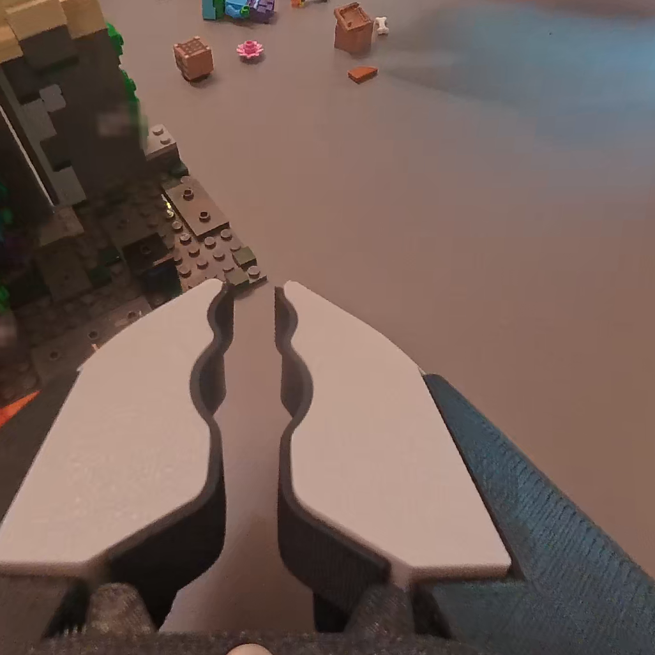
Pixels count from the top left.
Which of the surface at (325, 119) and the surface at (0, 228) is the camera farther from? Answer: surface at (325, 119)
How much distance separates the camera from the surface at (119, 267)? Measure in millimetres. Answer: 207
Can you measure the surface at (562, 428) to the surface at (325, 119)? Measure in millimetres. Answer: 184
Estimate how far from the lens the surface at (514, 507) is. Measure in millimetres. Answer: 75
